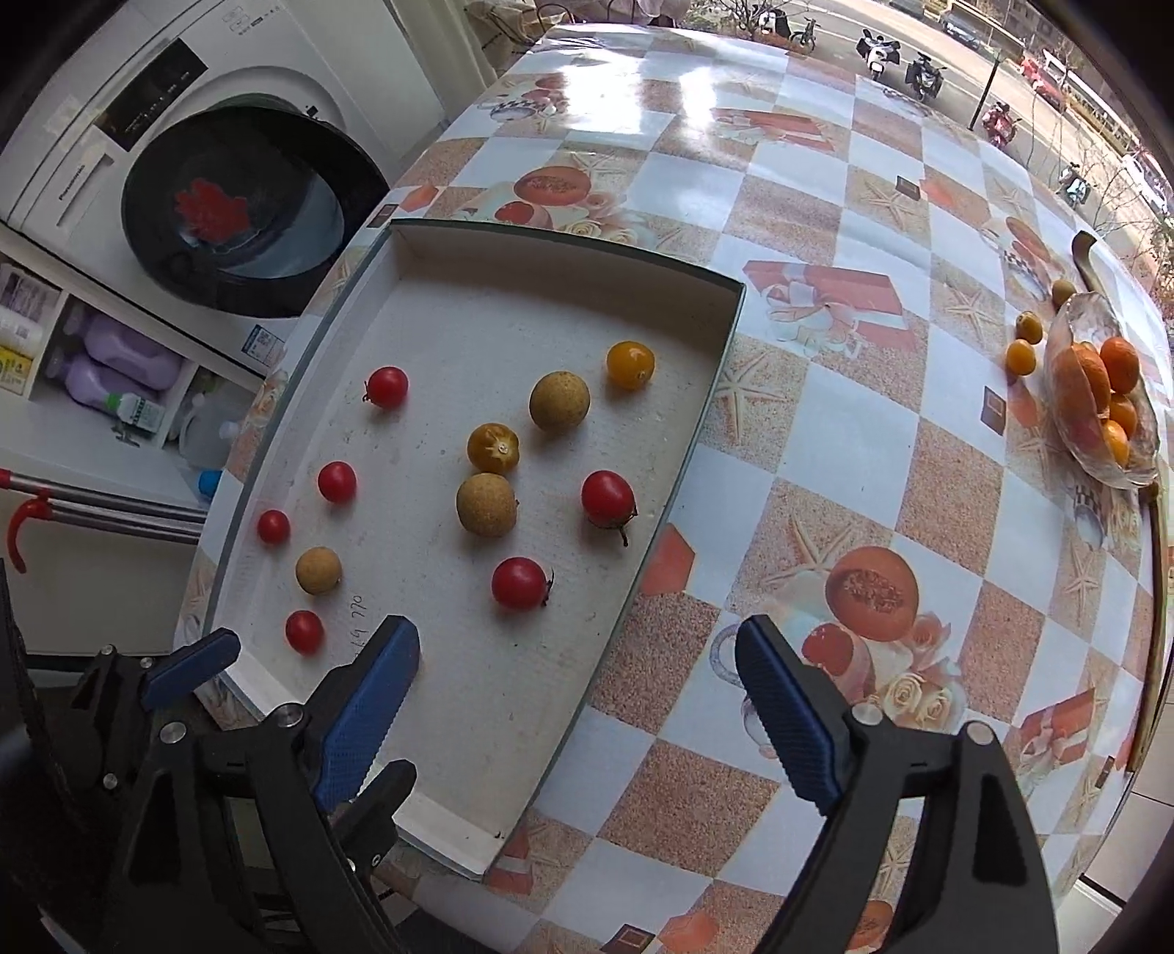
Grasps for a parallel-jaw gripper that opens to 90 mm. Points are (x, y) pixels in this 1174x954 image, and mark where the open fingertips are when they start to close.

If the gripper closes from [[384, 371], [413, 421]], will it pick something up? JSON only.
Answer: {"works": true}

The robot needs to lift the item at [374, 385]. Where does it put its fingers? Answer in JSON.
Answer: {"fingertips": [[368, 368], [429, 428]]}

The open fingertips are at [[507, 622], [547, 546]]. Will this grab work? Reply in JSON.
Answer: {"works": true}

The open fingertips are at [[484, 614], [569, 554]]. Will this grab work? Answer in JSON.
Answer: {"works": true}

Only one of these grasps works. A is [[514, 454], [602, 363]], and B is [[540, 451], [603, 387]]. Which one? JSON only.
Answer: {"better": "B", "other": "blocked"}

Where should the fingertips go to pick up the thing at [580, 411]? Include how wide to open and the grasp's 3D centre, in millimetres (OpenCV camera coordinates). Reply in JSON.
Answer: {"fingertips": [[564, 463], [570, 365]], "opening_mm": 48, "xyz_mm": [-4, -41, 204]}

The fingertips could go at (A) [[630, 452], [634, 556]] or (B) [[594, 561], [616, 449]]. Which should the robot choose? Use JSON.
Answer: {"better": "B", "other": "blocked"}

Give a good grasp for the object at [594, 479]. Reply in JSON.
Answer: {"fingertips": [[580, 567], [645, 448]]}

